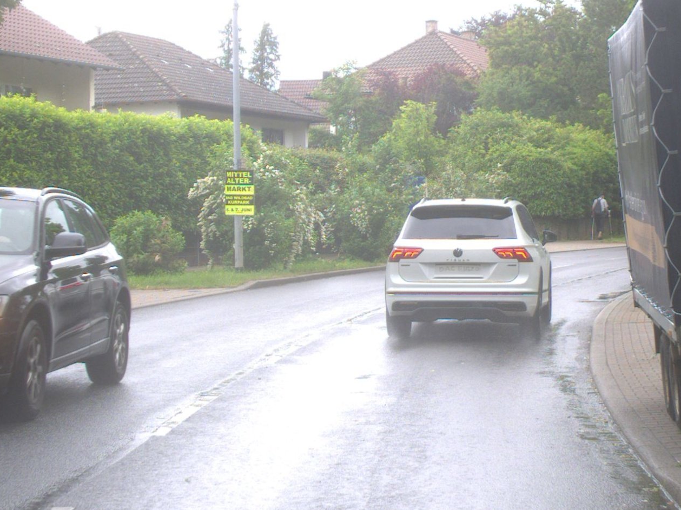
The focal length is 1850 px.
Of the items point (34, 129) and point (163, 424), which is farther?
point (34, 129)

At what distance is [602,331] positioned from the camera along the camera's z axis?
23.0 metres

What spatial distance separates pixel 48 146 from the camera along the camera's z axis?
118 ft

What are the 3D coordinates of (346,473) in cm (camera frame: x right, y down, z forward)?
(3, 127, 1084)

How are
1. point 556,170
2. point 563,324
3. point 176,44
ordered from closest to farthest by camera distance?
1. point 563,324
2. point 556,170
3. point 176,44

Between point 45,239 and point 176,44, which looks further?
point 176,44

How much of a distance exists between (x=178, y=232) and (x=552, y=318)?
1194cm

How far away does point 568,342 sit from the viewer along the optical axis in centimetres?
2113

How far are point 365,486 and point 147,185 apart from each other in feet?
96.6

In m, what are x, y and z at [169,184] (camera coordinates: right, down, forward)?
(-3.69, -1.51, 40.05)

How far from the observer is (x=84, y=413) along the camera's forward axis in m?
13.7

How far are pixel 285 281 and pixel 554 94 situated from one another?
46.6 m

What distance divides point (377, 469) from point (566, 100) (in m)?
68.9

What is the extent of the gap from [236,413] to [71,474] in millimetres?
3623

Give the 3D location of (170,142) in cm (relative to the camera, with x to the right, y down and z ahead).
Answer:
(-366, -241, 3988)

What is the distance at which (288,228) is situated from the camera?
121ft

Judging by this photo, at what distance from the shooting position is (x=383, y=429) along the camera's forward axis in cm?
1314

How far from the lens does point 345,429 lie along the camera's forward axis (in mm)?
12885

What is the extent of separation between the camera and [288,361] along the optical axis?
60.9ft

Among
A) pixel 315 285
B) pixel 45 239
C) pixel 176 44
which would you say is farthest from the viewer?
pixel 176 44

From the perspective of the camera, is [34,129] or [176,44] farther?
[176,44]

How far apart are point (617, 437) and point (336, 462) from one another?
251 centimetres

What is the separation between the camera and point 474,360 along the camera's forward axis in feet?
61.5
